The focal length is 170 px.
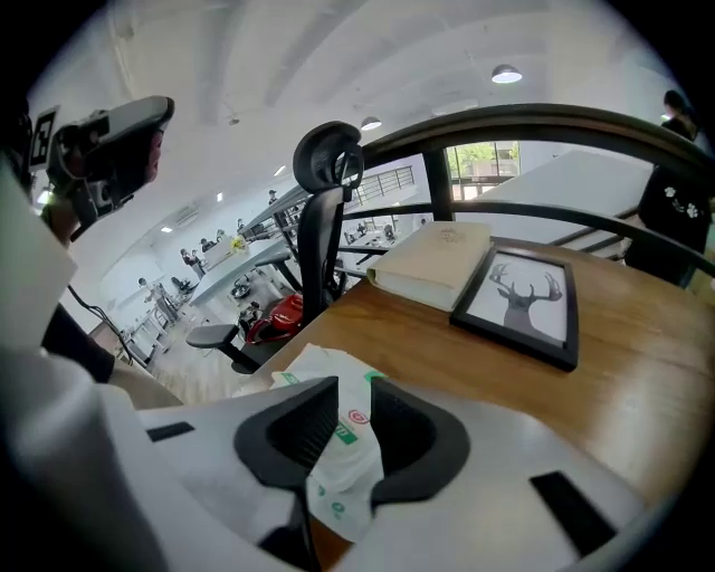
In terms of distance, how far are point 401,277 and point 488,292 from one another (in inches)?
4.96

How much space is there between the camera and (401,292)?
0.861ft

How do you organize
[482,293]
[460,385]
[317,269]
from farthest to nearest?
[317,269] → [482,293] → [460,385]

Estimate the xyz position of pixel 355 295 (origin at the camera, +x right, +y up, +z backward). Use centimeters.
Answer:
(-0.5, -0.9, -30.6)

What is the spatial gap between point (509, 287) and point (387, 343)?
191 millimetres

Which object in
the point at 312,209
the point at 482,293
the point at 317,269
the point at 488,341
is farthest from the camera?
the point at 317,269

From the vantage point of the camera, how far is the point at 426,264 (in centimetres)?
24.1

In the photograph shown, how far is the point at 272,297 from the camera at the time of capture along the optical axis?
2.16 m

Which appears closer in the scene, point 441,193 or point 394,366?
point 394,366

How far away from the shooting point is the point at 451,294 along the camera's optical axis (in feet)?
0.64

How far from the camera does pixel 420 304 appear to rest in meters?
0.24

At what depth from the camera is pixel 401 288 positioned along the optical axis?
10.16 inches

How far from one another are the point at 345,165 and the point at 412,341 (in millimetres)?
407

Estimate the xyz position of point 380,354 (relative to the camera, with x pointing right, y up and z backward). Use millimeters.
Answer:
(27, -79, -198)

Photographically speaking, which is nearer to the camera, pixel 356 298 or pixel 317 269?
pixel 356 298

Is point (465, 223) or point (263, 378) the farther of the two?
point (465, 223)

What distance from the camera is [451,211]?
0.42 metres

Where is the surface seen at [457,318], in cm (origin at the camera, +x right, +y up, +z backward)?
(12.0, -3.5, -18.6)

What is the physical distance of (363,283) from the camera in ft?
1.08

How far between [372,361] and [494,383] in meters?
0.13

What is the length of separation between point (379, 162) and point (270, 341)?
2.793 ft

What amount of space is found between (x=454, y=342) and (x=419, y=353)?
43 mm

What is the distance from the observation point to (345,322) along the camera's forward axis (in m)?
0.26
